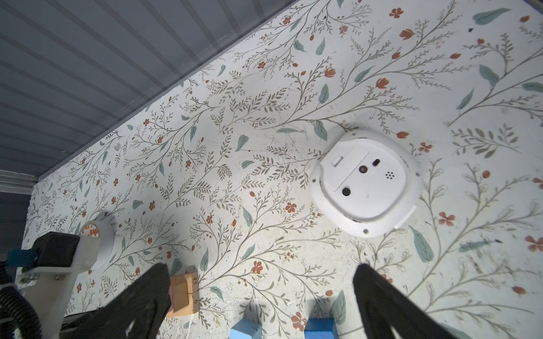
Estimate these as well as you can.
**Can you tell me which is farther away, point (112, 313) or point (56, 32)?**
My answer is point (56, 32).

